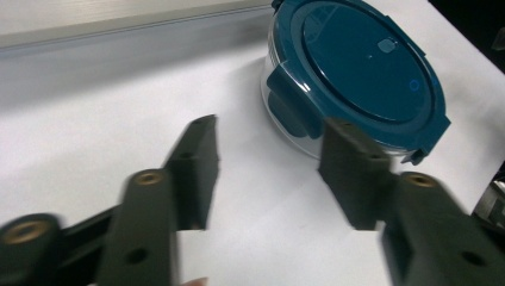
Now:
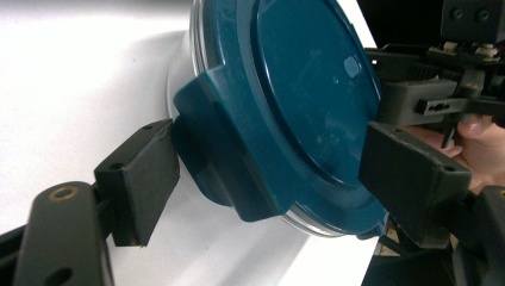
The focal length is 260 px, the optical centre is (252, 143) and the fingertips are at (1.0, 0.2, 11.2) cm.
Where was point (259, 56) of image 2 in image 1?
[307, 52]
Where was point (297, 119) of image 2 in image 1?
[338, 81]
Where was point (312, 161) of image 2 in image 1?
[353, 104]
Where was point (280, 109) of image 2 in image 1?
[326, 78]
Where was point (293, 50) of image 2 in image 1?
[332, 45]
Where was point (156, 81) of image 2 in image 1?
[254, 89]
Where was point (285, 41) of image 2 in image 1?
[325, 41]
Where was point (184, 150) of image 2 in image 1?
[279, 113]
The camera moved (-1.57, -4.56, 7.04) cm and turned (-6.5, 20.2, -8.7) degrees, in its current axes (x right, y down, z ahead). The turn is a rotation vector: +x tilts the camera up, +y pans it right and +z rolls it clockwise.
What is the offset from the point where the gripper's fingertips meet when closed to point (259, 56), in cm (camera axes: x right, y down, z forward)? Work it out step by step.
Match in image 1: (307, 52)
Lens distortion: small
Without the rotation = (307, 52) rotated by (6.5, -20.2, 8.7) degrees = (231, 22)
Shift in y = 22 - 56 = -34 px
Pixels from centre = 22 - 143 = -121 px
Depth = (focal length * move down - pixels from centre * move ahead) / shift = (260 * (-4.56) - (-121) * 7.04) / (-34) = (-1185.6 - (-851.84)) / (-34) = -333.76 / (-34) = 9.8 cm
Right of the camera = (x - centre x) * depth / focal length = (259 - 252) * 9.8 / 260 = 0.3 cm
Down from the camera = (y - centre y) * depth / focal length = (56 - 143) * 9.8 / 260 = -3.3 cm
Offset = (right, down, depth) - fingertips = (0.3, -3.3, 9.8) - (1.0, 0.2, 11.2) = (-0.7, -3.5, -1.4) cm
Between the fingers? no
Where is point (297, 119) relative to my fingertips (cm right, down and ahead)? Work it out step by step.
Match in image 1: (338, 81)
Lens distortion: small
Without the rotation = (338, 81) rotated by (6.5, -20.2, 8.7) degrees = (255, 60)
Shift in y = 60 - 119 = -59 px
Pixels from centre = 60 - 143 = -83 px
Depth = (focal length * move down - pixels from centre * move ahead) / shift = (260 * (-4.56) - (-83) * 7.04) / (-59) = (-1185.6 - (-584.32)) / (-59) = -601.28 / (-59) = 10.2 cm
Right of the camera = (x - centre x) * depth / focal length = (297 - 252) * 10.2 / 260 = 1.8 cm
Down from the camera = (y - centre y) * depth / focal length = (119 - 143) * 10.2 / 260 = -0.9 cm
Offset = (right, down, depth) - fingertips = (1.8, -0.9, 10.2) - (1.0, 0.2, 11.2) = (0.8, -1.1, -1.0) cm
Between the fingers? maybe
